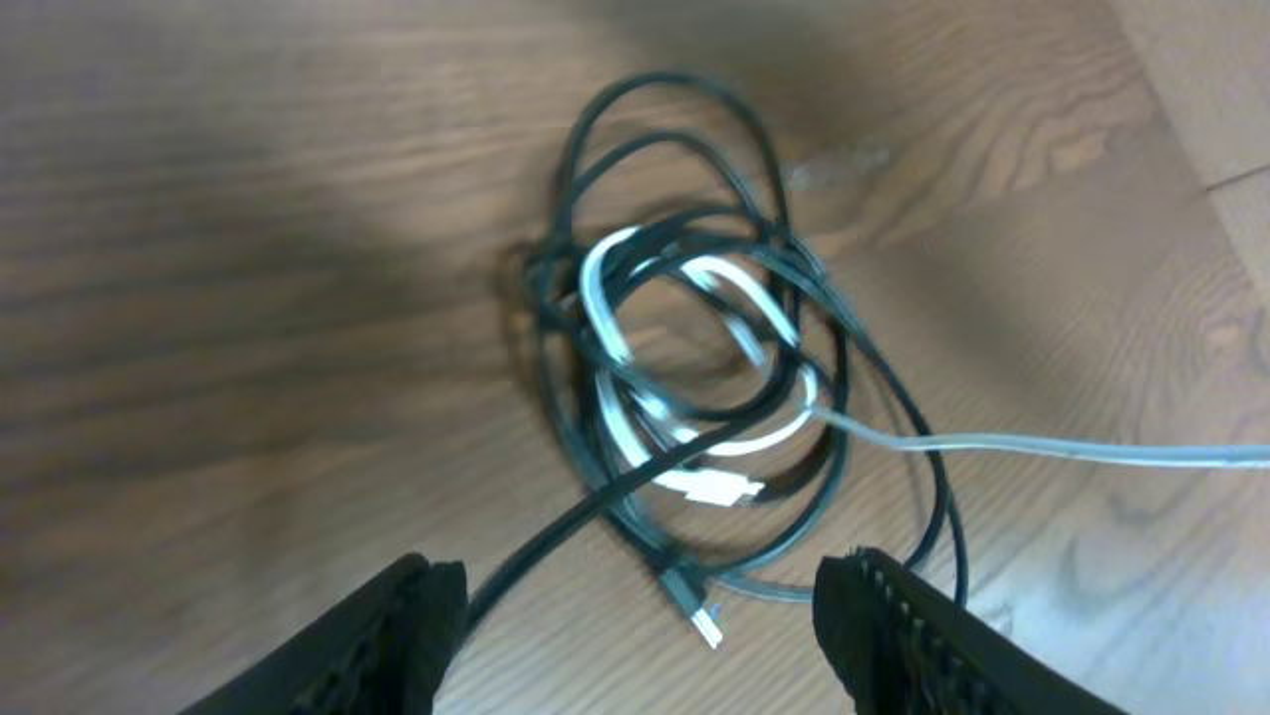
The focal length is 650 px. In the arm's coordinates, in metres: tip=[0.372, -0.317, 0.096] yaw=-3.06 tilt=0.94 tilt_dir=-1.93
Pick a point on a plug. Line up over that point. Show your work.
Plug: at (685, 586)
Where the gripper would land: (448, 590)
Error right in the image ≈ 0.077 m
Error up in the image ≈ 0.003 m
Image right, in the arm's axes = (cos(yaw), sin(yaw)) = (cos(-3.06), sin(-3.06)) = (-0.997, -0.082)
Image up, in the arm's axes = (-sin(yaw), cos(yaw)) = (0.082, -0.997)
Move = error right * image right + error up * image up = 0.077 * (-0.997, -0.082) + 0.003 * (0.082, -0.997) = (-0.077, -0.009) m
Target = tip + move = (0.372, -0.317) + (-0.077, -0.009) = (0.295, -0.326) m
Length of the move = sqrt((-0.077)^2 + (-0.009)^2) = 0.078 m
Lined up before moving (within 0.02 m)? 0.078 >= 0.02, so no
